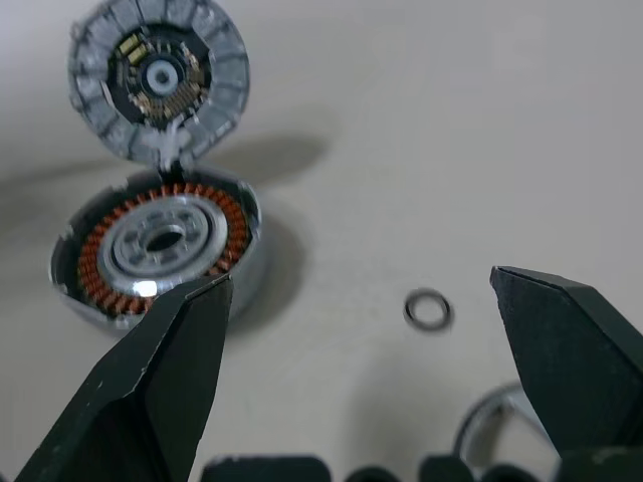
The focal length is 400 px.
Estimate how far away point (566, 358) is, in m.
0.074
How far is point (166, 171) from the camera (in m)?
0.200
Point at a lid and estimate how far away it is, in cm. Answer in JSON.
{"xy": [159, 69], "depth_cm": 18.8}
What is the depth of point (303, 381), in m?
0.161
